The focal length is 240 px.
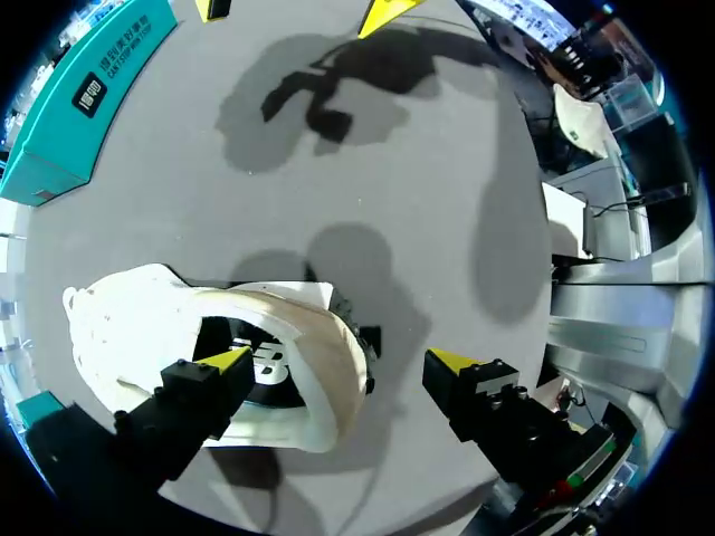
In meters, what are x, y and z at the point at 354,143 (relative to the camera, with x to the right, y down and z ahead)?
(0.006, -0.112, 0.197)

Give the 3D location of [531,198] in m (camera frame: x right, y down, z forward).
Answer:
(0.229, -0.085, 0.221)

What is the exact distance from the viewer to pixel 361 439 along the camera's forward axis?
0.609 ft

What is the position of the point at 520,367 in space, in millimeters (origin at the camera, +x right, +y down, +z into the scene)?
(208, 123, 210)

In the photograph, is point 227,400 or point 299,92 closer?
point 227,400

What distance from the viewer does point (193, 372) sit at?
66mm

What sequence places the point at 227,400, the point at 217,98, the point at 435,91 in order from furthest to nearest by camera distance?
the point at 435,91 → the point at 217,98 → the point at 227,400

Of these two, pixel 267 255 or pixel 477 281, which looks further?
pixel 477 281

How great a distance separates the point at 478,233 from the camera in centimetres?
20.8

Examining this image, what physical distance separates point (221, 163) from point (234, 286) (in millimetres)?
113

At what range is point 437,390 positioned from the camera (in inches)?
3.39

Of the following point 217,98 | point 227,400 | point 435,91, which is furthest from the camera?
point 435,91

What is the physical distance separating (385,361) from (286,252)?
124 mm

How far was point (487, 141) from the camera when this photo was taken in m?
0.217

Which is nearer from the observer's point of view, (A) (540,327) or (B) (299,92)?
(B) (299,92)

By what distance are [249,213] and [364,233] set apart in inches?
3.86

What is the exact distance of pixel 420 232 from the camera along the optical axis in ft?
0.657

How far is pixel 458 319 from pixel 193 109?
0.355 meters

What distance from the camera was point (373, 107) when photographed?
0.659 ft

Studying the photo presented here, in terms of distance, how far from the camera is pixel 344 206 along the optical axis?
19.3 centimetres

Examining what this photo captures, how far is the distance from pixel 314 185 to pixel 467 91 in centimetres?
25.0

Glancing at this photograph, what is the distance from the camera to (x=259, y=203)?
185 mm

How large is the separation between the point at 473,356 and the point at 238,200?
0.266m
